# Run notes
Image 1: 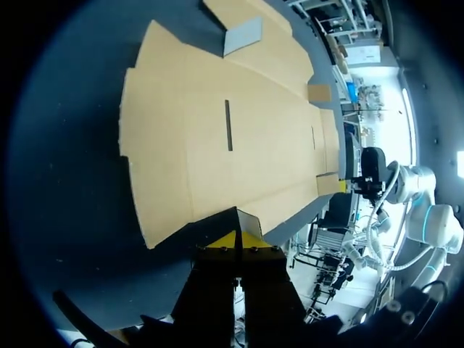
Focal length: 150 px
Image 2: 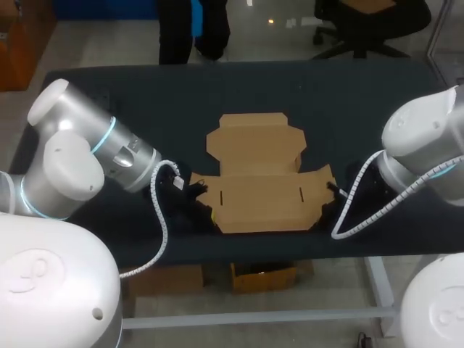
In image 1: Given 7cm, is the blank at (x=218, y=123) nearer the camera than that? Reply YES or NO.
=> NO
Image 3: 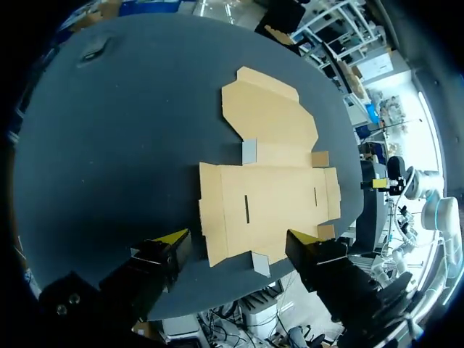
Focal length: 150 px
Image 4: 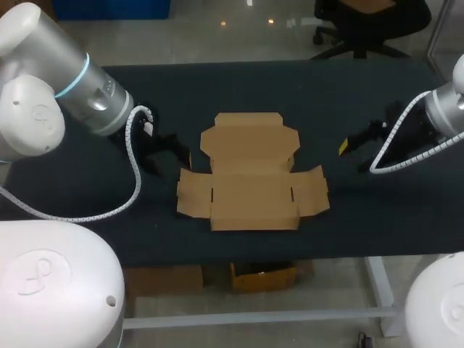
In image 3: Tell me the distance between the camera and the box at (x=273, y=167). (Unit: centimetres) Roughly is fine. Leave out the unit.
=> 28
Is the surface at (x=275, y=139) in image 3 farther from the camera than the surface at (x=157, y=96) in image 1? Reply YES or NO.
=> YES
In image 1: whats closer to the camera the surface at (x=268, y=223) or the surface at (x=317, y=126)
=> surface at (x=268, y=223)
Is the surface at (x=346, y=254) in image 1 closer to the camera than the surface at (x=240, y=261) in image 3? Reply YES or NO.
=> NO
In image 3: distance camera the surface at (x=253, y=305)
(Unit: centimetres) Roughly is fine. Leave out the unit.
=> 76
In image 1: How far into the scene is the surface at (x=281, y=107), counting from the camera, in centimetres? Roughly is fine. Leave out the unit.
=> 17
